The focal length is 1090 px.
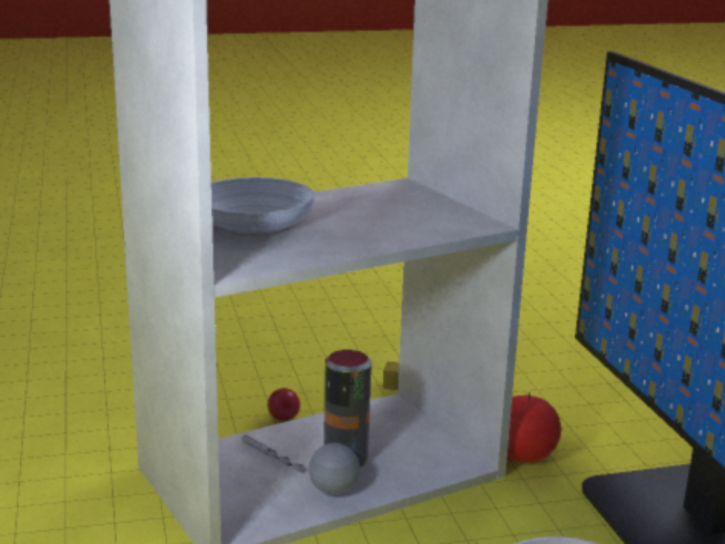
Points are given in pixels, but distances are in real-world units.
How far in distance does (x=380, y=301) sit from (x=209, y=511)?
0.738 metres

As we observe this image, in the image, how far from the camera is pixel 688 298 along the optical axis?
115.5cm

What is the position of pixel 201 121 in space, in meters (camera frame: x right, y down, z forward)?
(-0.138, -0.129, 0.934)

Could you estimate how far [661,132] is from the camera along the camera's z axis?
3.890 feet

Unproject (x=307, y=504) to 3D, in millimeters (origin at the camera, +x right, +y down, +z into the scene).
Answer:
(-60, 255, 1188)

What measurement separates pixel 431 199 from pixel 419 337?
203mm

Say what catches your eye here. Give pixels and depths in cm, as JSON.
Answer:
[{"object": "ball", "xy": [334, 469], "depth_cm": 117.8}, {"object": "bowl", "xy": [259, 201], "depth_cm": 119.3}, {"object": "monitor", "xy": [702, 325], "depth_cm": 113.4}]

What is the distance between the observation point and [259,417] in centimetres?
139.2

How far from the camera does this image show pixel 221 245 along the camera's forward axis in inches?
43.00

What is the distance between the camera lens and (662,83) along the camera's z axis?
1.176m

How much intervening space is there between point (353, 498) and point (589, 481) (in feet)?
0.901

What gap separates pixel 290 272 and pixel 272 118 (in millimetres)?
1938

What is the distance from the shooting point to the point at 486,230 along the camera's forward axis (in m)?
1.156

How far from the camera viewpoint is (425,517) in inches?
47.03

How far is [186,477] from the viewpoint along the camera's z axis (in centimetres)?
111.9
